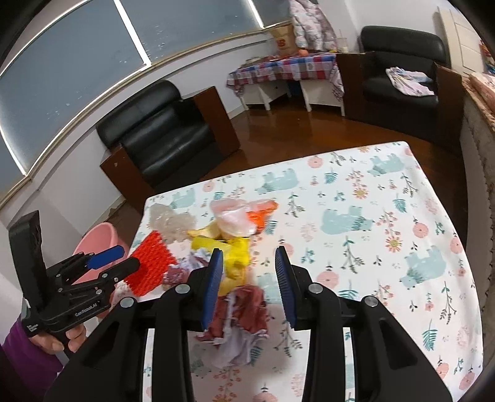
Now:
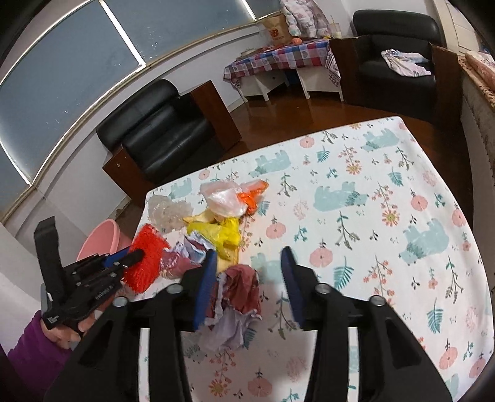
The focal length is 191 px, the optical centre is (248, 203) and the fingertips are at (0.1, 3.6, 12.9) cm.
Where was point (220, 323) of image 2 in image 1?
[228, 342]
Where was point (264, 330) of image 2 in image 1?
[270, 348]
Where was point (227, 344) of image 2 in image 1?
[233, 362]
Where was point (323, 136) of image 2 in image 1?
[332, 157]
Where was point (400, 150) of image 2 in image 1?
[405, 176]
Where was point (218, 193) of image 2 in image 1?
[229, 212]
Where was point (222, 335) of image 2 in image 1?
[229, 353]
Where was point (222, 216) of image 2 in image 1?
[231, 235]
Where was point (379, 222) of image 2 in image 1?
[383, 247]
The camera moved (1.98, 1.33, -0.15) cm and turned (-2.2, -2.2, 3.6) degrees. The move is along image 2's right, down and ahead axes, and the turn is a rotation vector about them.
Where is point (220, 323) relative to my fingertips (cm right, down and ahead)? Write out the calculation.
In image 1: (228, 342)
Lens distortion: too large to triangulate
Depth by eye ≈ 14.9 cm
Right of the camera ≈ -2.6 cm
Down from the camera ≈ 11.0 cm
Offset = (right, down, depth) − fingertips = (-2.6, 11.0, 14.9) − (0.1, 3.6, 12.9) = (-2.7, 7.4, 2.0) cm
Would closing now pinch that exact spot? no
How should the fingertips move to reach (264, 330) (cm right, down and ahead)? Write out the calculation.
In image 1: (270, 348)
Lens distortion: too large to triangulate
Depth by eye ≈ 14.7 cm
Right of the camera ≈ 1.5 cm
Down from the camera ≈ 11.6 cm
Offset = (right, down, depth) − fingertips = (1.5, 11.6, 14.7) − (0.1, 3.6, 12.9) = (1.4, 8.0, 1.8) cm
Would closing now pinch that exact spot? no
